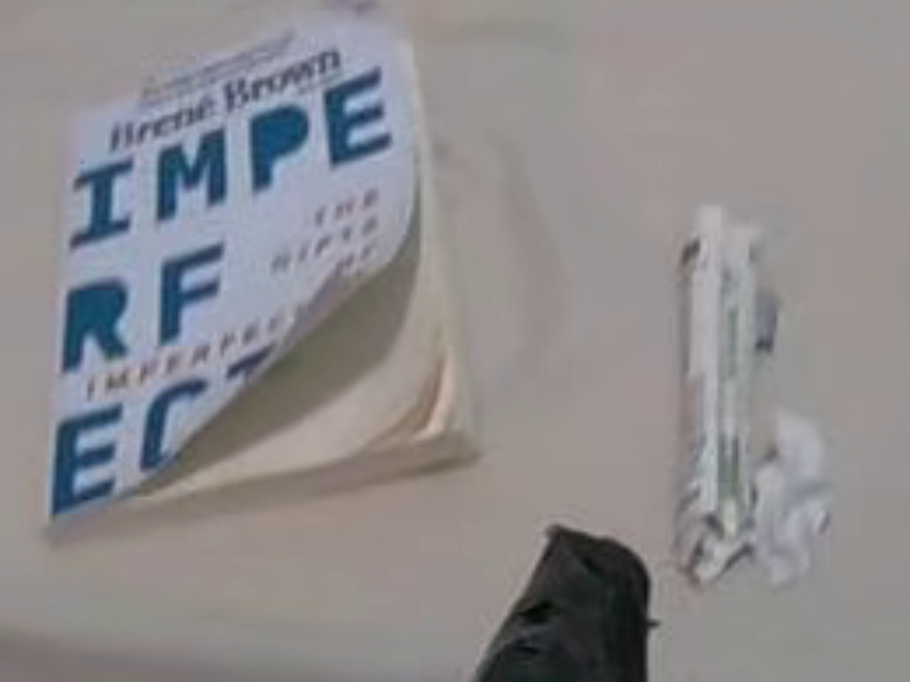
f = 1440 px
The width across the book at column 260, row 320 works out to 14.3cm.
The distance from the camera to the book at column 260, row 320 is 48.9cm.
